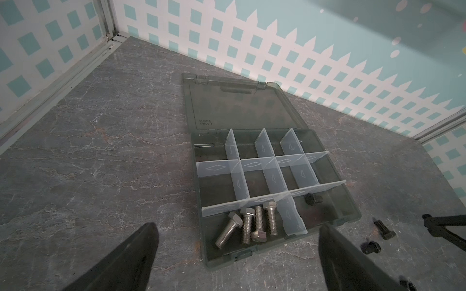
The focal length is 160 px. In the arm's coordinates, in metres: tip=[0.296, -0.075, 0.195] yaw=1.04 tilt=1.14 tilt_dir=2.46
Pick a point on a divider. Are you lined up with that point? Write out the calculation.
Divider: pixel (290, 216)
Where the gripper would land if lowered straight down: (195, 258)
Gap right in the image ≈ 0.145 m
Gap up in the image ≈ 0.053 m
Image right, in the arm's axes = (cos(yaw), sin(yaw)) = (cos(1.04), sin(1.04)) = (0.506, 0.862)
Image up, in the arm's axes = (-sin(yaw), cos(yaw)) = (-0.862, 0.506)
Move = gap right × image right + gap up × image up = 0.145 × (0.506, 0.862) + 0.053 × (-0.862, 0.506) = (0.028, 0.152) m
New position = tip + move = (0.296, -0.075) + (0.028, 0.152) = (0.324, 0.077) m
Distance to move = √(0.028² + 0.152²) = 0.155 m
Lined up (within 0.02 m)? 0.155 ≥ 0.02, so no
